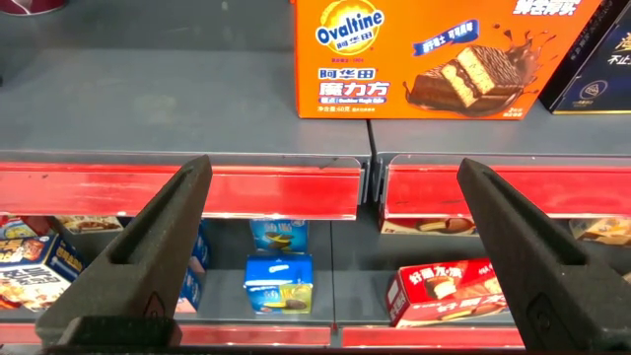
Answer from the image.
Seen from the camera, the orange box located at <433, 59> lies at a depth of 21.6 cm.
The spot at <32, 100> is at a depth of 26.6 cm.
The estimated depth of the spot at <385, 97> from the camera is 23.7 cm.
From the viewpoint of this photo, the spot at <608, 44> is 22.0 cm away.
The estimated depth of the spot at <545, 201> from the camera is 23.9 cm.
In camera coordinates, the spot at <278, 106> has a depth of 26.4 cm.
